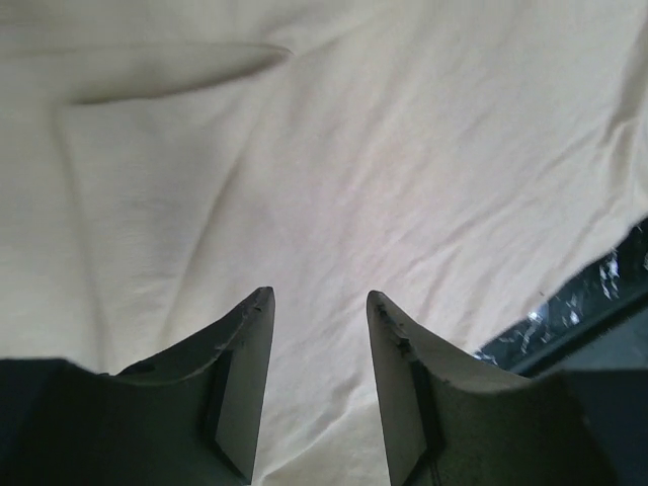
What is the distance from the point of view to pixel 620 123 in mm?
285

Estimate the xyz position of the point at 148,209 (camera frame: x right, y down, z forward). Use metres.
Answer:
(-0.084, -0.018, 0.186)

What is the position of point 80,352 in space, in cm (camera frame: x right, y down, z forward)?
(-12.5, 5.4, 20.0)

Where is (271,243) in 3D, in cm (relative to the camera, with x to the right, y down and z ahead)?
(-2.9, -0.2, 21.7)

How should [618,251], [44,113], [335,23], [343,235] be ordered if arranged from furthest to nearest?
1. [618,251]
2. [343,235]
3. [335,23]
4. [44,113]

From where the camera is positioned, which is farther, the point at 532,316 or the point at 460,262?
the point at 532,316

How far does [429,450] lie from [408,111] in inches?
7.44

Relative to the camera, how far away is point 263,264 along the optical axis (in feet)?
0.72

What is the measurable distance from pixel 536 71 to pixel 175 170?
21.8 cm

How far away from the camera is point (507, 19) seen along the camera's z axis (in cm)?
21.7

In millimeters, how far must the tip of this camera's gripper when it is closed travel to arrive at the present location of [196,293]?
93

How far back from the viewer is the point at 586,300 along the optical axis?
36.8 centimetres

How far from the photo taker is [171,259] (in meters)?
0.20

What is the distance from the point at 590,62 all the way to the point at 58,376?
0.32 m

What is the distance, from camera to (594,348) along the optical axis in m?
0.41

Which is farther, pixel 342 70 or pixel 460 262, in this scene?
pixel 460 262

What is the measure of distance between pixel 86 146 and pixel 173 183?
38 mm

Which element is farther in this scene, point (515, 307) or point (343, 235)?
point (515, 307)

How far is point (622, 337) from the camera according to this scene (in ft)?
1.37

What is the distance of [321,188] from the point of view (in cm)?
21.5

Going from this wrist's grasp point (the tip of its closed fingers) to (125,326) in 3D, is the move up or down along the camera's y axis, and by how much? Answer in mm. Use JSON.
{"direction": "down", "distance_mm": 21}

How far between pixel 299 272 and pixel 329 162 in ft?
0.22

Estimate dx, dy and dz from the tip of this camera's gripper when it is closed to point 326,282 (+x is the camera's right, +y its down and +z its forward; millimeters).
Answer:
(3, 3, 93)

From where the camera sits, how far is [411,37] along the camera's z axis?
20.0 centimetres

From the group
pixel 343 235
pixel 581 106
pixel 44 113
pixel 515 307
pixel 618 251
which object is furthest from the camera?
pixel 618 251

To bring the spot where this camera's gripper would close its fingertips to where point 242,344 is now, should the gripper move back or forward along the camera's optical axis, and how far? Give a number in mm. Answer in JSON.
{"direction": "back", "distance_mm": 59}

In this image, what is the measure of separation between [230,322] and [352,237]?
0.464ft
